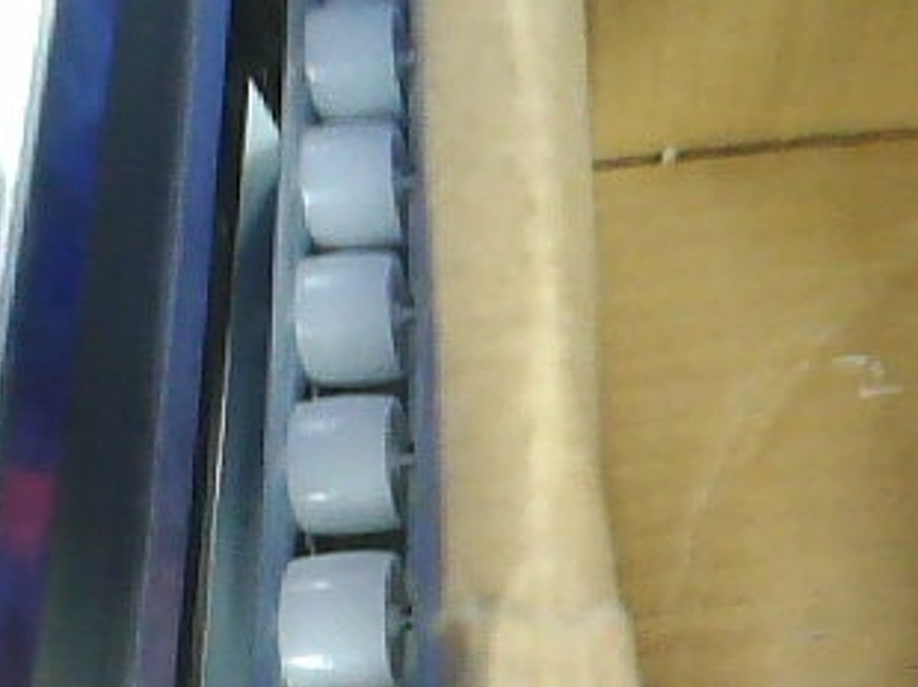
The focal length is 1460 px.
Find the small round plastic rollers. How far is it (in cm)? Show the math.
Pixel: (342, 475)
Opposite edges: (346, 395), (346, 534)
Size in the image = 534 - 395 = 139 px
Physical size ≈ 3.0 cm
Depth = focal length × physical size / size in the image = 1460 × 3.0 / 139 = 31.5 cm
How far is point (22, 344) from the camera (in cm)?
30.0
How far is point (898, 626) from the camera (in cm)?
28.5
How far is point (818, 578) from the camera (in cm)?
29.0
